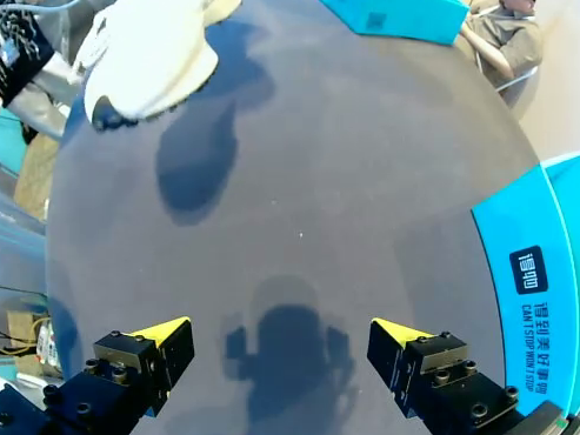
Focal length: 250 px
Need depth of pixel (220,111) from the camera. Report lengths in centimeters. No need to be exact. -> Somewhere near 32 centimeters.
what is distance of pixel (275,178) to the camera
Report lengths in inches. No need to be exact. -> Around 11 inches.
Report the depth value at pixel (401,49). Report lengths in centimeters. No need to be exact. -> 40 centimeters.
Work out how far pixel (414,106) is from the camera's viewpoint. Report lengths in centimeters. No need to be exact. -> It's 34 centimeters away.
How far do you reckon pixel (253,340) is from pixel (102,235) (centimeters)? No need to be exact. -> Close to 24 centimeters.
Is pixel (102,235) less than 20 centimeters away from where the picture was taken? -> No.
